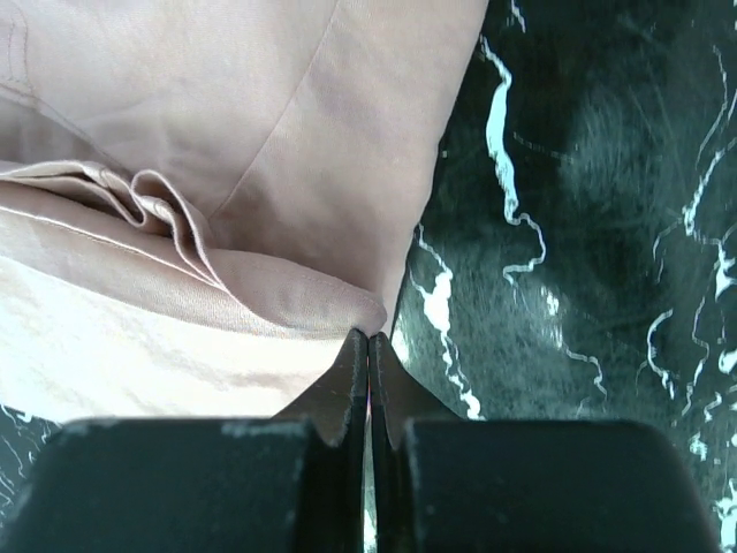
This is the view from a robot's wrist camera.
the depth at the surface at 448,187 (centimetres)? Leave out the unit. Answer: 16.9
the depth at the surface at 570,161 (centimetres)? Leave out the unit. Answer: 15.3
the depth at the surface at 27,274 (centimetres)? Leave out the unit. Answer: 21.6
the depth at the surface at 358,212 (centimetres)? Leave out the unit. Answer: 17.1
